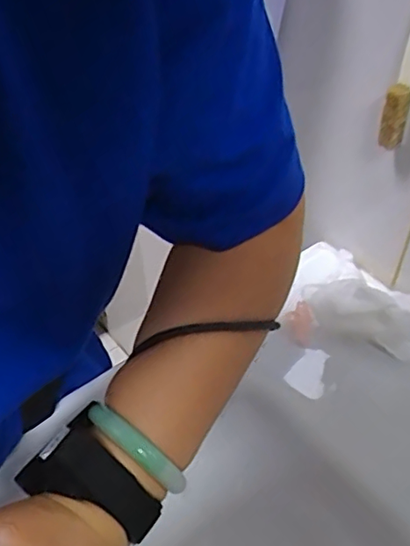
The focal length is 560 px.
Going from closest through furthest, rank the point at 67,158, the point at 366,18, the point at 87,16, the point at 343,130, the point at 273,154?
the point at 87,16 < the point at 67,158 < the point at 273,154 < the point at 366,18 < the point at 343,130

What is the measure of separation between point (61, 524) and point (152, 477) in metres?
0.06

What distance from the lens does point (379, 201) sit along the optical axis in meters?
0.53

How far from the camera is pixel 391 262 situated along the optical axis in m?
0.55

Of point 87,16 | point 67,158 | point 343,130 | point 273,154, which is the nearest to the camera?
point 87,16

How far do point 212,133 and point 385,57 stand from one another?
234mm

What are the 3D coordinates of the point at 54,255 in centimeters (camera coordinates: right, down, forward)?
(-7.6, -0.8, 28.8)

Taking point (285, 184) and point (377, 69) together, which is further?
point (377, 69)

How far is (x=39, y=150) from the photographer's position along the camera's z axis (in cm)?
24.4

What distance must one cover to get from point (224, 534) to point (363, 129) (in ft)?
1.26

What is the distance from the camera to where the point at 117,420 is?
11.92 inches

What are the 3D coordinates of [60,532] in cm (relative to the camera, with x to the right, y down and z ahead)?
(-6.8, 12.1, 25.4)

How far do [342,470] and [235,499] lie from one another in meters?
0.11

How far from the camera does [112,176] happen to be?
0.915 ft

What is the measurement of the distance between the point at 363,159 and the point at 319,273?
157 millimetres

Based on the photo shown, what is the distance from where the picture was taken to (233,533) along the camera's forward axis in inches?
19.60

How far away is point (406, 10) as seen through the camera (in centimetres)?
43.0

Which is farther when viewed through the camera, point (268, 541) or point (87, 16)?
point (268, 541)

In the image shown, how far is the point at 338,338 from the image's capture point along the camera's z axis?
0.54 m

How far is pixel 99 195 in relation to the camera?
28.2 cm

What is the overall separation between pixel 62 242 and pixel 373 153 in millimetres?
322

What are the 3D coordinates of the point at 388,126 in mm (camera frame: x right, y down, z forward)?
(151, -120, 472)

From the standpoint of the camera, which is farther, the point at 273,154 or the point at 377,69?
the point at 377,69
